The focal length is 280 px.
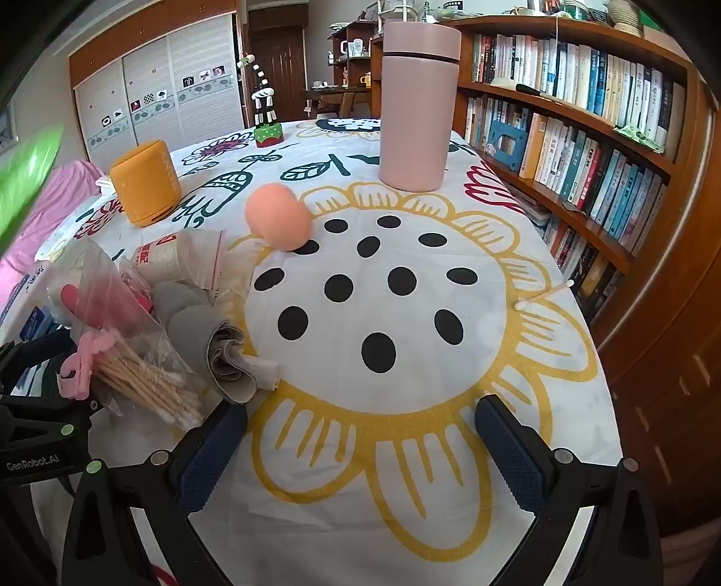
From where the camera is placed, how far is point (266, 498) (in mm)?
87

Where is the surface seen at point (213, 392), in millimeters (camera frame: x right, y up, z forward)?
(-70, -35, 115)

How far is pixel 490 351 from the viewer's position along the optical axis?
126 millimetres

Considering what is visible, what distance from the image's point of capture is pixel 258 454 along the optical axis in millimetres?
98

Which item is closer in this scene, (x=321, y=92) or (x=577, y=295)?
(x=577, y=295)

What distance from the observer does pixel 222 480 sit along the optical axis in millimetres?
89

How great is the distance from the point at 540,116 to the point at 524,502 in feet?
2.703

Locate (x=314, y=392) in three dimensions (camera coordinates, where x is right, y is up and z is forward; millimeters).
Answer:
(-21, -32, 116)

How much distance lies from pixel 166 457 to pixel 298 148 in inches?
14.91

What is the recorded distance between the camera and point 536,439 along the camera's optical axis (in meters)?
0.072

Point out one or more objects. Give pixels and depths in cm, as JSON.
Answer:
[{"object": "peach sponge", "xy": [280, 217], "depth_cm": 15.8}, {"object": "grey cloth roll", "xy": [198, 329], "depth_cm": 9.5}, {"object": "pink flask", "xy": [419, 104], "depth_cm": 16.7}]

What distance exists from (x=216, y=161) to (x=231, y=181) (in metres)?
0.122

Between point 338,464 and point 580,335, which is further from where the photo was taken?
point 580,335

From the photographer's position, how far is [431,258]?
168mm

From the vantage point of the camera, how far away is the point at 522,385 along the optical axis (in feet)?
0.372

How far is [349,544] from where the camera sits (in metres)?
0.076

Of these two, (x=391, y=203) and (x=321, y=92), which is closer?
(x=391, y=203)

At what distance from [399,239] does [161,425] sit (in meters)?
0.180
